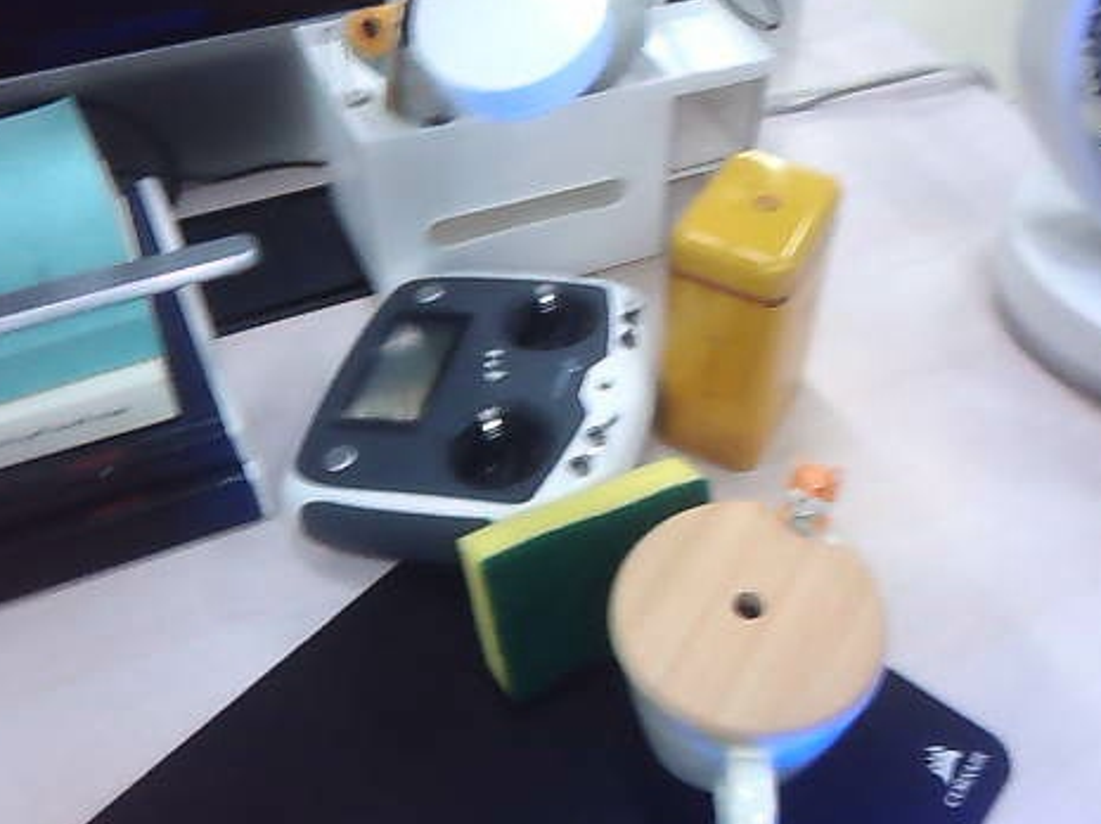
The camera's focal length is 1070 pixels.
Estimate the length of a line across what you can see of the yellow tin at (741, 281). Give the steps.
Physical size: about 15.4 cm
Endpoints: (704, 454), (770, 153)
Apparent size = sqrt((770 - 704)^2 + (454 - 153)^2) = 308 px
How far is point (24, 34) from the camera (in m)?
0.438
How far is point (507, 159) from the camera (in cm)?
57.2
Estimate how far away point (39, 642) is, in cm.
47.1
